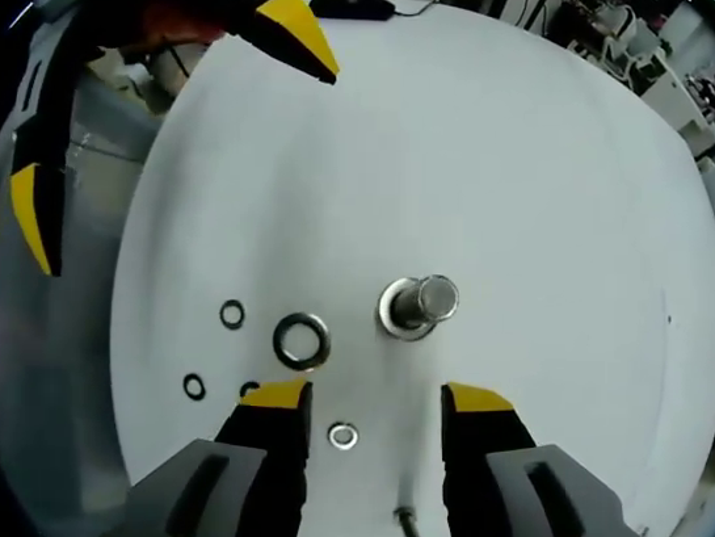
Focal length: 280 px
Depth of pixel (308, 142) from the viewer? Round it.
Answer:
Its depth is about 19cm.
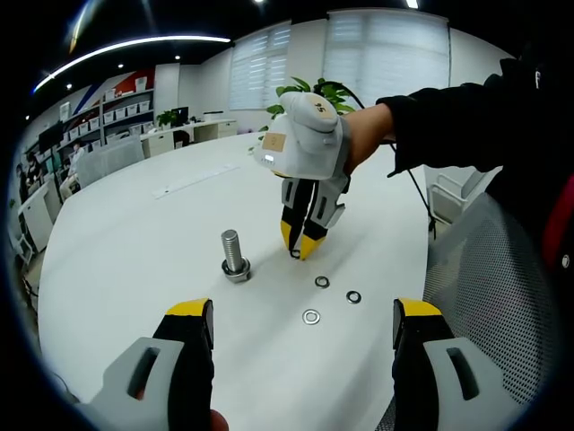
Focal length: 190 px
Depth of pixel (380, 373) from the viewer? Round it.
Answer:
Its depth is about 13cm.
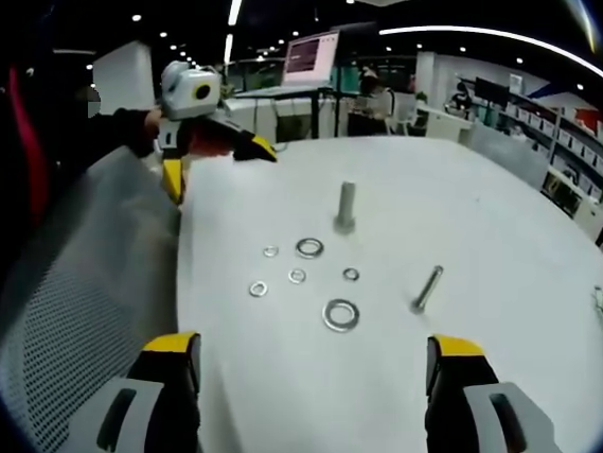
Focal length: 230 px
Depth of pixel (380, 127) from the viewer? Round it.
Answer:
Its depth is about 222cm.
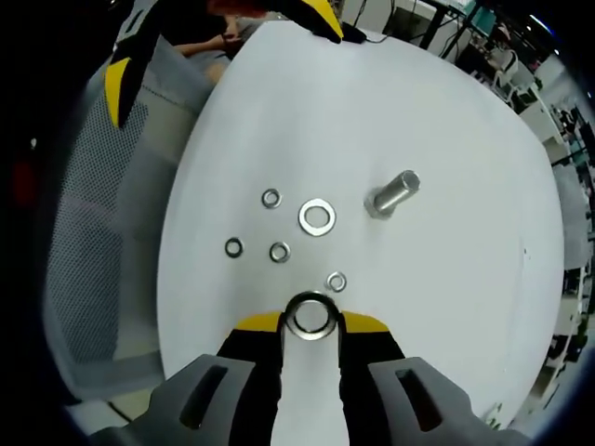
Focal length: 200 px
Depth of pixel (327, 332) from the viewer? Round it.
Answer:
Its depth is about 12cm.
